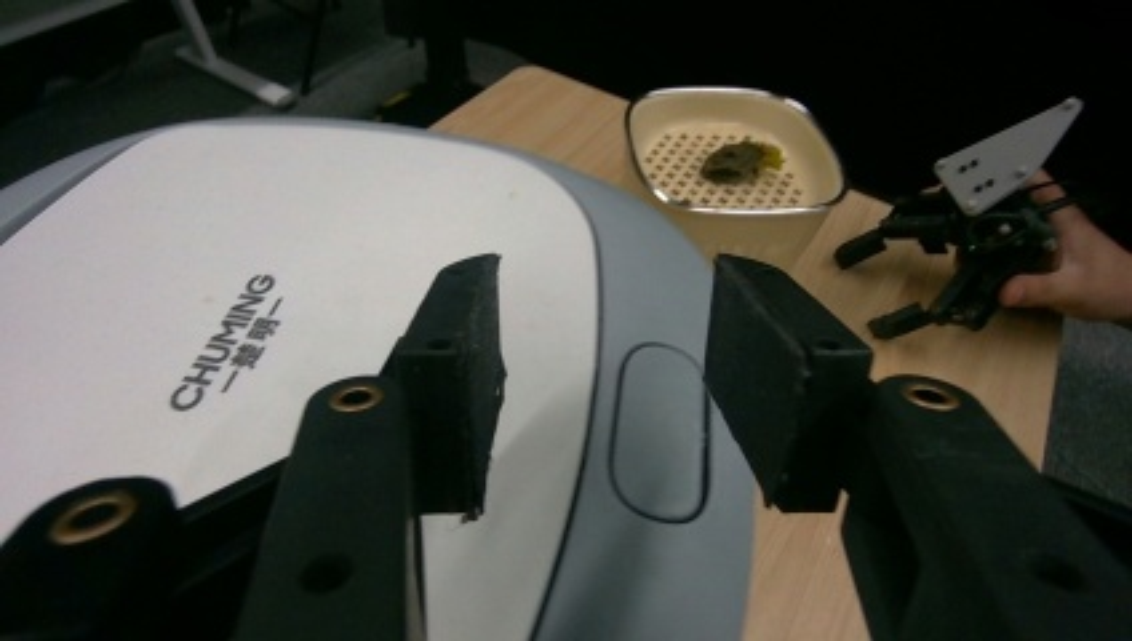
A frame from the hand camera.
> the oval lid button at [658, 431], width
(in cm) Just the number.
2.1
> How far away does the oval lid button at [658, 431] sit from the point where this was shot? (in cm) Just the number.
12.2
